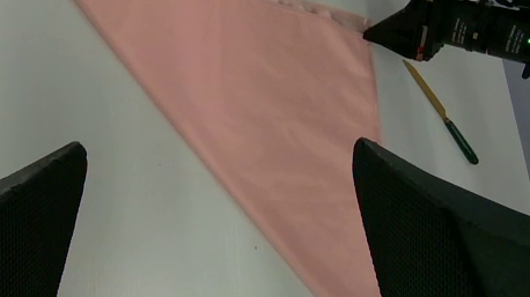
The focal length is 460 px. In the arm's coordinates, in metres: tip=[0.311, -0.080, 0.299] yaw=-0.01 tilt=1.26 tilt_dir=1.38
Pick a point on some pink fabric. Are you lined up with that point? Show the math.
Pink fabric: at (260, 75)
Where the gripper would land if lowered vertically: (56, 206)
Gap right in the image ~ 0.214 m
Gap up in the image ~ 0.158 m
Image right, in the arm's axes = (cos(yaw), sin(yaw)) = (cos(-0.01), sin(-0.01)) = (1.000, -0.010)
Image up, in the arm's axes = (-sin(yaw), cos(yaw)) = (0.010, 1.000)
Move = gap right * image right + gap up * image up = 0.214 * (1.000, -0.010) + 0.158 * (0.010, 1.000) = (0.216, 0.156) m
Goal = tip + move = (0.311, -0.080) + (0.216, 0.156) = (0.527, 0.076) m
Length of the move = sqrt(0.216**2 + 0.156**2) = 0.266 m
Lined up (within 0.02 m)? 0.266 >= 0.02, so no
